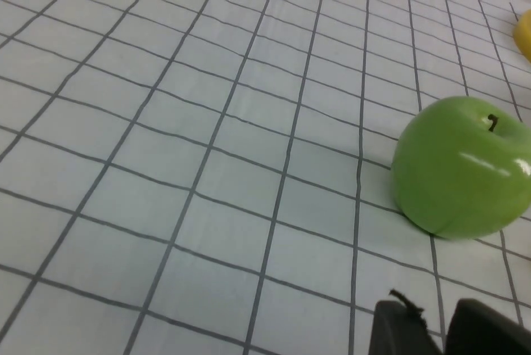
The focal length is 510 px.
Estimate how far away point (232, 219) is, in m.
0.270
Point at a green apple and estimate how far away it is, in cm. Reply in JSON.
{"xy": [469, 162], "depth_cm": 26.1}
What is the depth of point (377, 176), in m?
0.327
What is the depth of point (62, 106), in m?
0.293
